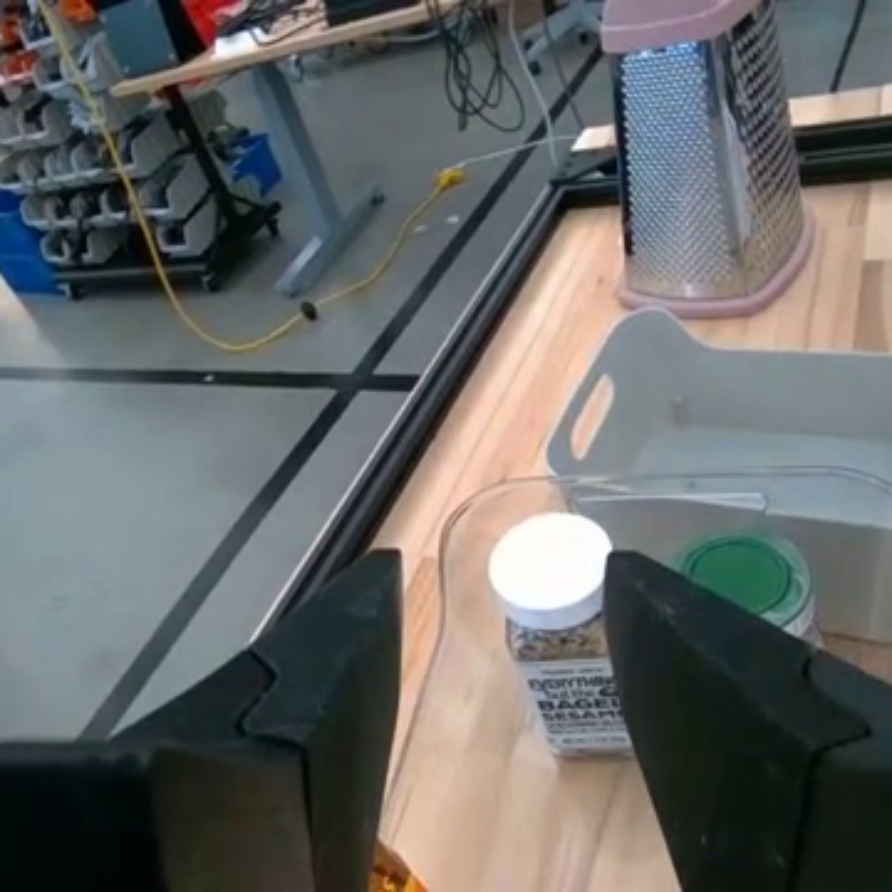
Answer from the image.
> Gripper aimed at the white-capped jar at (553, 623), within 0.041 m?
no
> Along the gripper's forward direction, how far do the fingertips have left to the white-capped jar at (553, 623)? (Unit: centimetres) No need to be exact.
around 14 cm
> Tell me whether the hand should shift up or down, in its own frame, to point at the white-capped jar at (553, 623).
down
